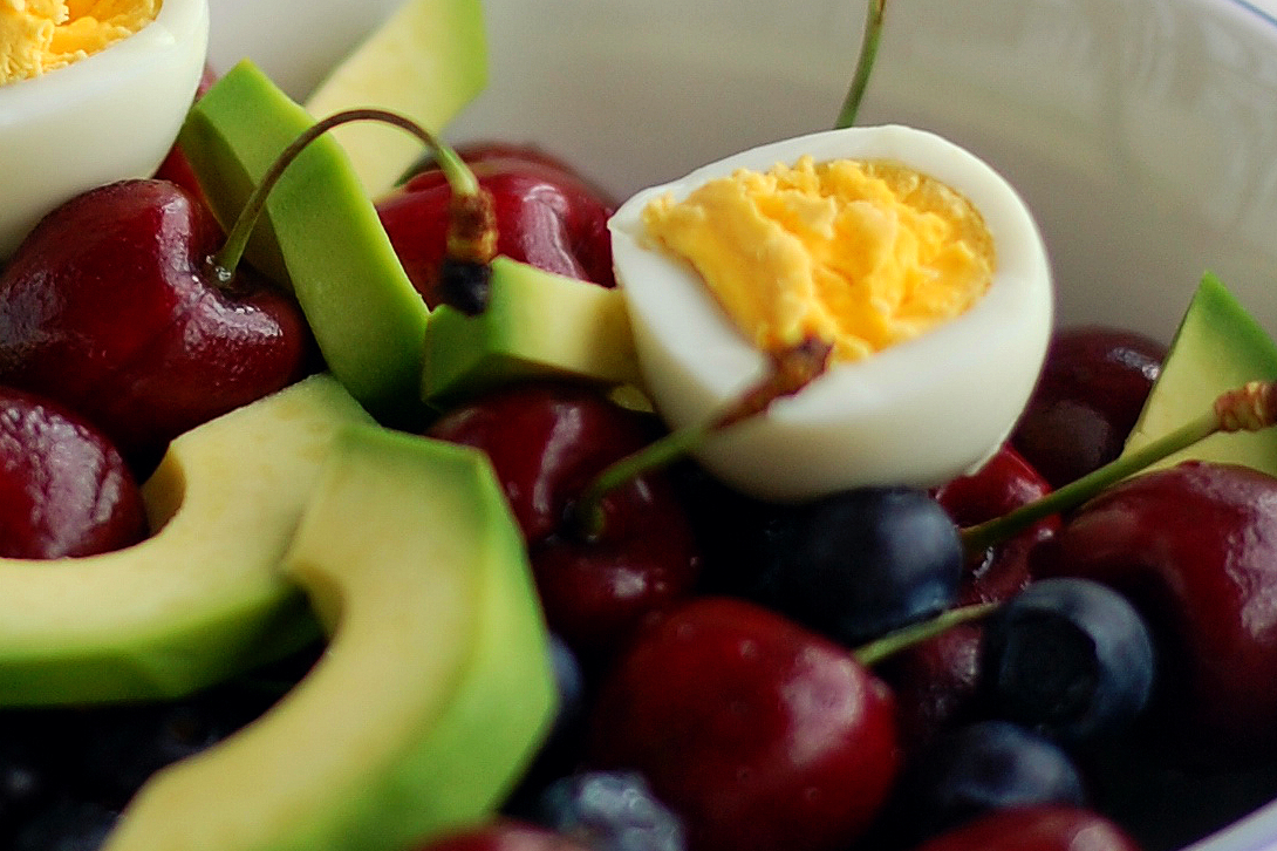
direct distance the avocado slice at (109, 596)–the boiled egg half at (849, 286): 78 millimetres
the boiled egg half at (849, 286) grasp width: 41 millimetres
